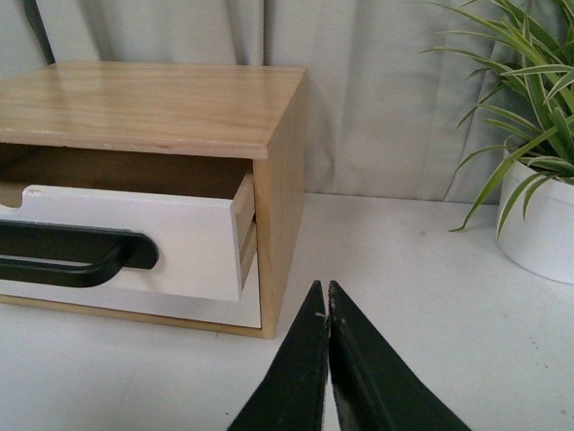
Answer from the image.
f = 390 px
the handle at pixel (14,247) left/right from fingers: left by 19.6 cm
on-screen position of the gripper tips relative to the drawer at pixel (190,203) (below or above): below
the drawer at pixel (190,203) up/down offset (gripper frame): down by 4.9 cm
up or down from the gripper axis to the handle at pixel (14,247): down
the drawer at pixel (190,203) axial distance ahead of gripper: 12.8 cm
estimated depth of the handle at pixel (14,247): 26.5 cm
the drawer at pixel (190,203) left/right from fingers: left by 6.6 cm
